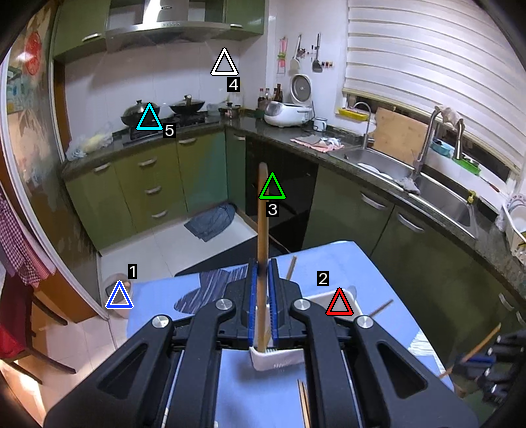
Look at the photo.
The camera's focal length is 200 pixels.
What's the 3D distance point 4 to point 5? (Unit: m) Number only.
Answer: 1.03
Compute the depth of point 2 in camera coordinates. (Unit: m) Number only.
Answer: 0.25
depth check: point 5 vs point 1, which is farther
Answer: point 5
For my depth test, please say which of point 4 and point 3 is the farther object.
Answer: point 4
